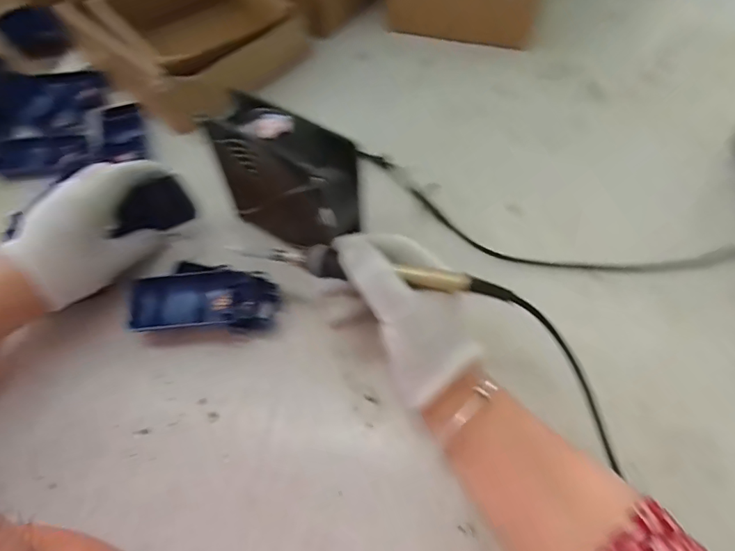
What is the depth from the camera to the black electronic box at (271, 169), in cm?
38.2
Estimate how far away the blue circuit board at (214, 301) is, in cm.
38.7
